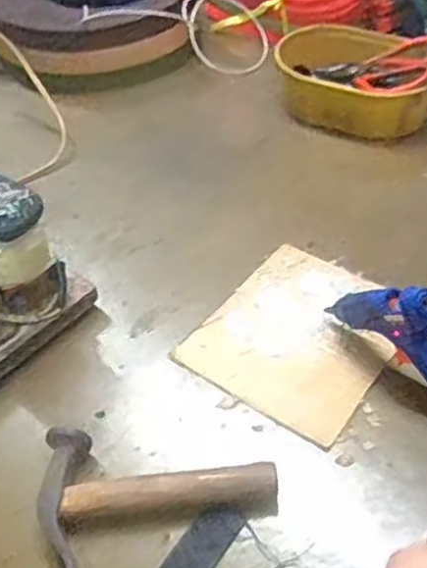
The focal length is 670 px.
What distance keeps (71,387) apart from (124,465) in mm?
91

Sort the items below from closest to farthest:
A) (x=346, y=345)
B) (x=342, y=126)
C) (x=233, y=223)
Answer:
(x=346, y=345)
(x=233, y=223)
(x=342, y=126)

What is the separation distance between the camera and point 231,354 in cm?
57.6

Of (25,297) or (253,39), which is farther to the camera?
(253,39)

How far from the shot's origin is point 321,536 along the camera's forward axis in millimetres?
450

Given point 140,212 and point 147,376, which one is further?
point 140,212

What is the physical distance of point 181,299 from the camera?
62.3 cm

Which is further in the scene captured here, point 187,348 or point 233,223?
point 233,223

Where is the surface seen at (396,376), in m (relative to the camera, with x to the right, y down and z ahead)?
(0.151, 0.078, 0.542)

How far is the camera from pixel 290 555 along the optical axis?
441mm

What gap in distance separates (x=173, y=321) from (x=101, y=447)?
0.453 feet

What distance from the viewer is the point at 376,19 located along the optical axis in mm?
833

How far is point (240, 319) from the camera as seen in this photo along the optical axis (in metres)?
0.601

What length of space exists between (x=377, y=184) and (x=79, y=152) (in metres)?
0.333

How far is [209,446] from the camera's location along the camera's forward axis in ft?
1.690

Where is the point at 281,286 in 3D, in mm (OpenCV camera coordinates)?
(63, 6, 620)

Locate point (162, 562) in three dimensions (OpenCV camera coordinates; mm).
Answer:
(-36, 196, 452)

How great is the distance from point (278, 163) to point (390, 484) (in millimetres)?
398

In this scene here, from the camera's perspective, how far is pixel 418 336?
486mm

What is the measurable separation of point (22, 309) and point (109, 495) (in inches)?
7.88

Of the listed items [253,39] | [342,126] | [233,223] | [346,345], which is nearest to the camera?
[346,345]

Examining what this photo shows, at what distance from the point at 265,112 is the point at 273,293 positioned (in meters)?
0.289

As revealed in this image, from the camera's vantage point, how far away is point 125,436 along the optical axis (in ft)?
1.724
